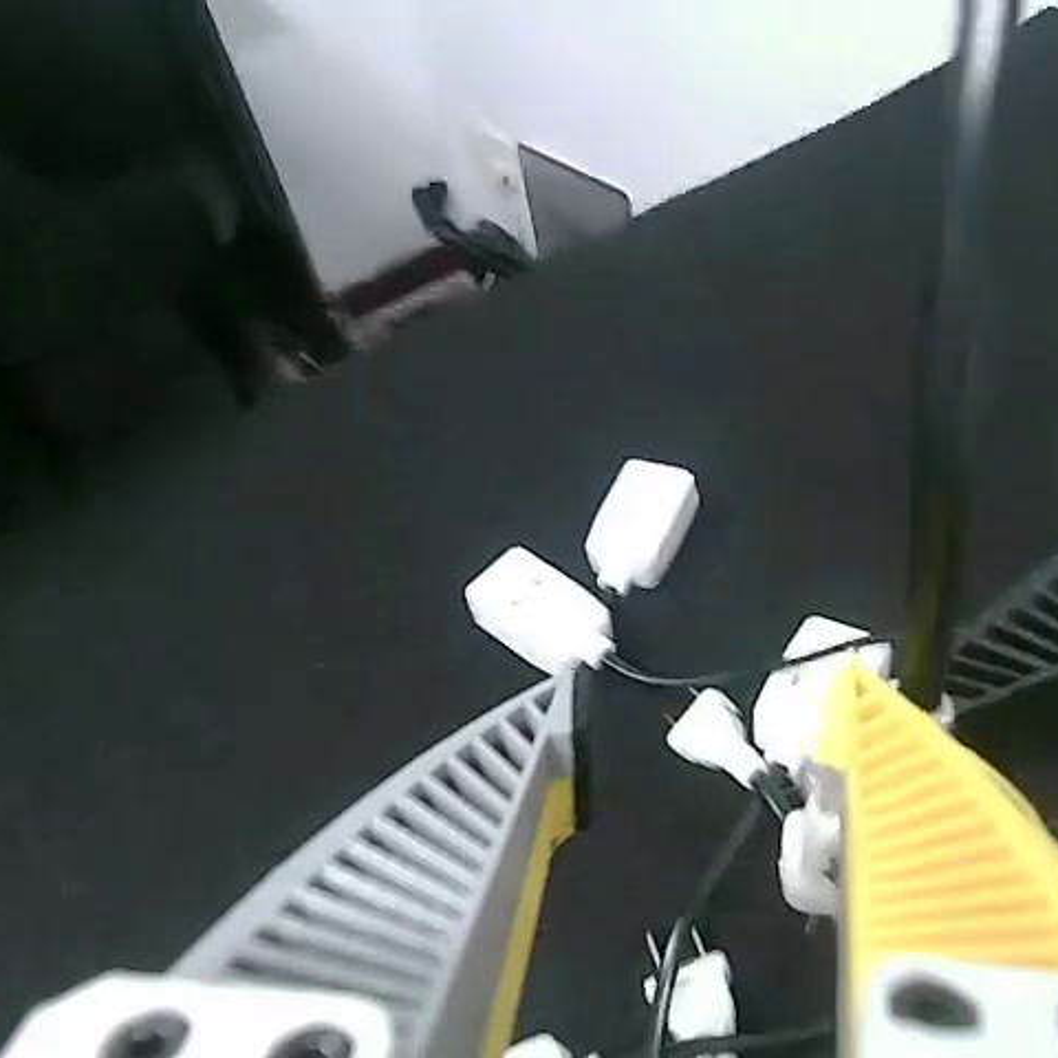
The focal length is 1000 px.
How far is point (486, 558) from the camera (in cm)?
39.3
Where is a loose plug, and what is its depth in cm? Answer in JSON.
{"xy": [715, 737], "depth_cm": 32.0}
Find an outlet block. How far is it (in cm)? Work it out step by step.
Pixel: (532, 607)
Opposite edges: (514, 654), (570, 578)
Apparent size = √((570 - 514)² + (654 - 578)²) = 94 px
Physical size ≈ 3.4 cm
Depth = focal length · physical size / apparent size = 1000 · 3.4 / 94 = 36.2 cm
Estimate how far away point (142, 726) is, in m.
0.364
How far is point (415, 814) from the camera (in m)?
0.097
